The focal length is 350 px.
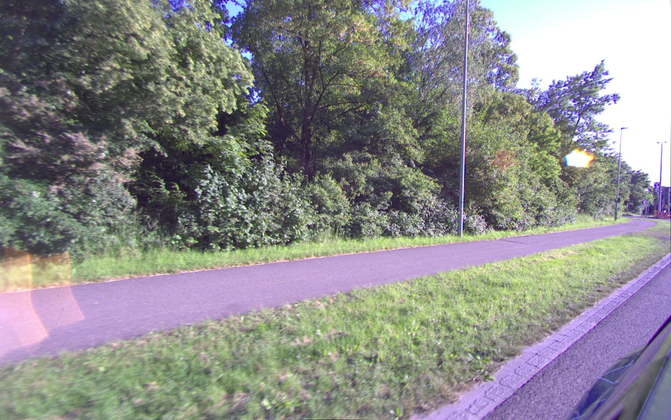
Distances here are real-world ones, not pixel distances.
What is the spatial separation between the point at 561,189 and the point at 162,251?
2943cm

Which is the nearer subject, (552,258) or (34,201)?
(34,201)

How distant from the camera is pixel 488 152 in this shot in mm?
15544

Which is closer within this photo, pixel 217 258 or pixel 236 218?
pixel 217 258

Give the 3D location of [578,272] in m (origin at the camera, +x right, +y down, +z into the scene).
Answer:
(5.89, 1.51, 8.24)

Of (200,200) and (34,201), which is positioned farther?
(200,200)

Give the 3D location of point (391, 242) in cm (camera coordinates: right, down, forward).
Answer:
(197, 114, 1132)

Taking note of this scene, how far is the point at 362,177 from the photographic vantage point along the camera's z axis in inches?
484

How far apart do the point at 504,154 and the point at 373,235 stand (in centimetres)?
895

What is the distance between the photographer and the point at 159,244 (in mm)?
7815

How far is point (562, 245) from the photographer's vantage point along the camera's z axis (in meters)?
13.8

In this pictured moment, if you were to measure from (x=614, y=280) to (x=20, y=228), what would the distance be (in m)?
12.1

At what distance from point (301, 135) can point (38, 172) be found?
13.3 meters

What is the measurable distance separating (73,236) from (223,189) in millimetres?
3495

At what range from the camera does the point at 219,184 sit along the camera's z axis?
364 inches

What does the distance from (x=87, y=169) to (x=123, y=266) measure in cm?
212

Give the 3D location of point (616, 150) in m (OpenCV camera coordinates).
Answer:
(30.55, -5.70, 37.15)

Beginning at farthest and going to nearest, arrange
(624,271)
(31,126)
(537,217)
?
(537,217) → (624,271) → (31,126)

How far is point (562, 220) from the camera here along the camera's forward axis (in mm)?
23412

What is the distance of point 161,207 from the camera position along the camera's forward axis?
1141 centimetres

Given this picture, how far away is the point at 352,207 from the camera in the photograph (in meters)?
11.9

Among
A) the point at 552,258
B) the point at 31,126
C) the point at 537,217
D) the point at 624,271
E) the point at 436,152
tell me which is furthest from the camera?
the point at 537,217

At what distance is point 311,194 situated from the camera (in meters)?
11.5
